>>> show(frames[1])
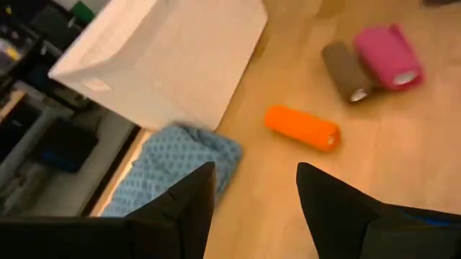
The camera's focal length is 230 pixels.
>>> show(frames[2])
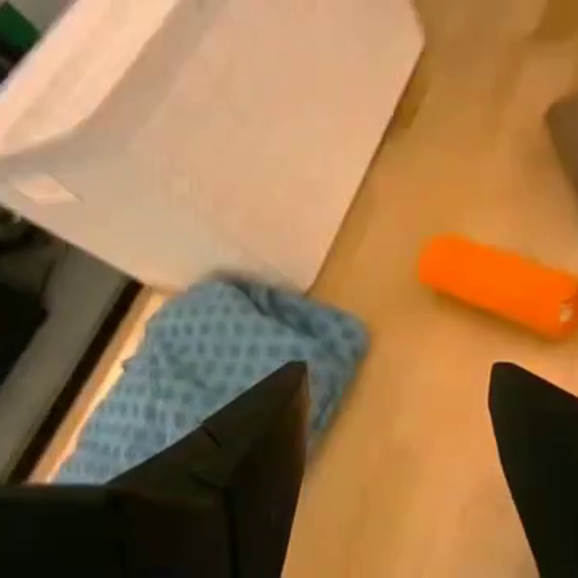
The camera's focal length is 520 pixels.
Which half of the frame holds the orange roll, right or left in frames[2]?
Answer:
right
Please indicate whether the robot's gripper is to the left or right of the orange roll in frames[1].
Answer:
left
